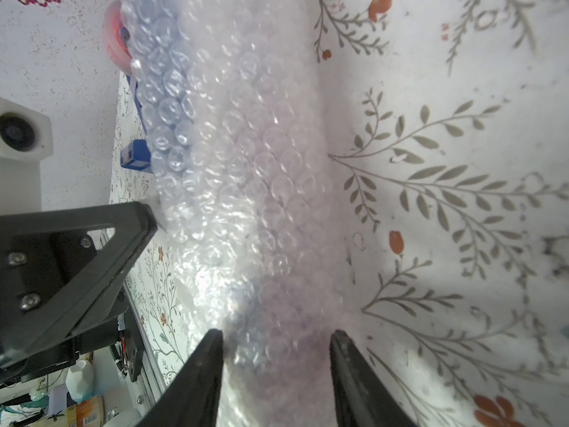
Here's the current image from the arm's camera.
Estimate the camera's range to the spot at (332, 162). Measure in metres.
The camera is 0.130 m from the spot at (332, 162).
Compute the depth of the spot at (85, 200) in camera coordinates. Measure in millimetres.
I'd say 584 mm.
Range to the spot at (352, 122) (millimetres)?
121 mm, roughly.
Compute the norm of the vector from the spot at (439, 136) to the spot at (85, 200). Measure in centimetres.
The distance is about 74.7 cm.
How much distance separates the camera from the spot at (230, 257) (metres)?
It's 0.101 m away.
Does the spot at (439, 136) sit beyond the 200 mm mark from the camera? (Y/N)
N
